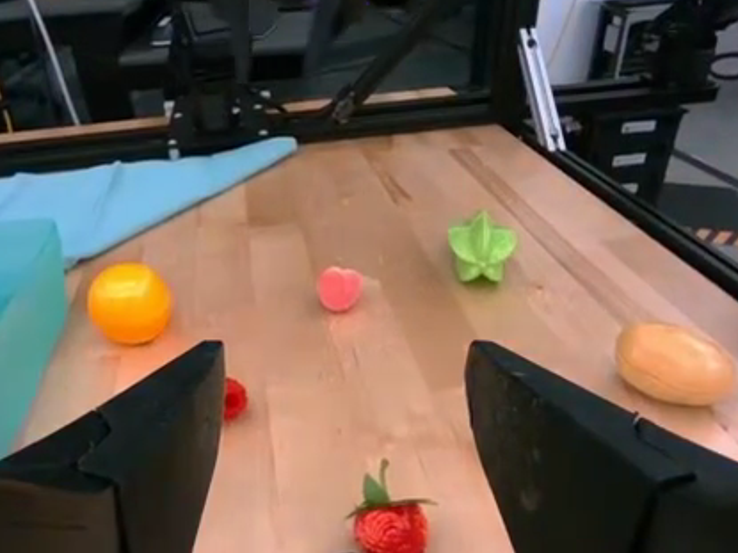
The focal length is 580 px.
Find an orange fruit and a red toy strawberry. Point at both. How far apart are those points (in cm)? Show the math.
Orange fruit: at (127, 299), depth ≈ 37.6 cm
Red toy strawberry: at (392, 528), depth ≈ 24.1 cm
Difference in the image plane ≈ 17.5 cm
Depth difference = 37.6 - 24.1 = 13.5 cm
Straight-line distance = sqrt(difference in the image plane^2 + depth difference^2) = sqrt(17.5^2 + 13.5^2) = 22.1 cm
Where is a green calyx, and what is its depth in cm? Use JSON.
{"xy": [376, 498], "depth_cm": 25.1}
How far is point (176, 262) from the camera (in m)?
0.488
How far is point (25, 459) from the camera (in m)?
0.063
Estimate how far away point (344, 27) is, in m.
0.401
